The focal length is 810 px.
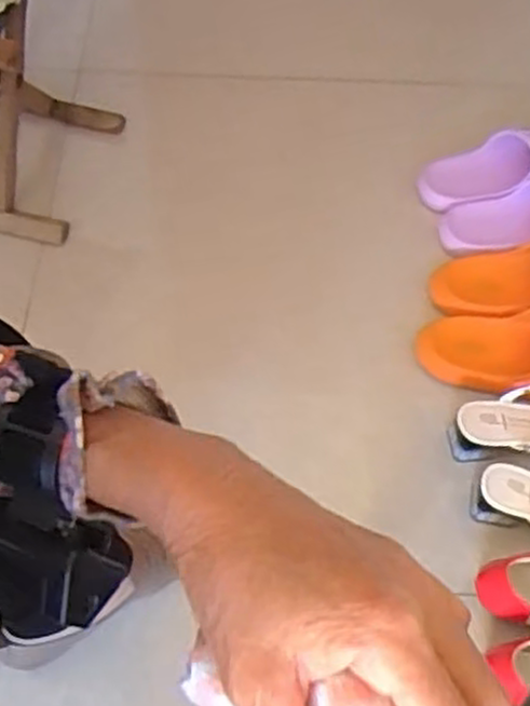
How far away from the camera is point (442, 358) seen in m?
1.005

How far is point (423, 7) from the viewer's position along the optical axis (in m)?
1.387

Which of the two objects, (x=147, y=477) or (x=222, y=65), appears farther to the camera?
(x=222, y=65)

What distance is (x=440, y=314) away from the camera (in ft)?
3.455

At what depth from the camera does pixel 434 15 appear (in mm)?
1379

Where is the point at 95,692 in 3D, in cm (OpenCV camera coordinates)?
(-16.9, 34.0, 79.1)

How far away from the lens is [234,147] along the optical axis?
1200 millimetres

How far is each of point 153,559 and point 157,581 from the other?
0.028 metres

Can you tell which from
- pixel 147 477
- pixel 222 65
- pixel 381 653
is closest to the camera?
pixel 381 653

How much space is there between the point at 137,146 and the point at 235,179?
0.155 m

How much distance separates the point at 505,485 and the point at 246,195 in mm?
541

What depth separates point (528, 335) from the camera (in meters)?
0.993

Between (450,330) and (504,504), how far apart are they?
0.805 feet

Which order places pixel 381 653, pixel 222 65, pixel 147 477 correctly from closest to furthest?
pixel 381 653
pixel 147 477
pixel 222 65

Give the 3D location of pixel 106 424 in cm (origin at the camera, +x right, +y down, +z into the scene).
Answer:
(-6.1, 2.8, 30.7)

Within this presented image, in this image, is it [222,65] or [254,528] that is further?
[222,65]

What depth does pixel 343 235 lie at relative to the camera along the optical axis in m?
1.127

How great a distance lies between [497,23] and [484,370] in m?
0.685

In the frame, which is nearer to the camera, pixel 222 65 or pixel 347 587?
pixel 347 587

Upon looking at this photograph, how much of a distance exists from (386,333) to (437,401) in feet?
0.364

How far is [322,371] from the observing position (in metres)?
1.011

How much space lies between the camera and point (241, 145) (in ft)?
3.950

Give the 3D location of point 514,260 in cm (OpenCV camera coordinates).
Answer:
(31.5, -11.6, 106.3)
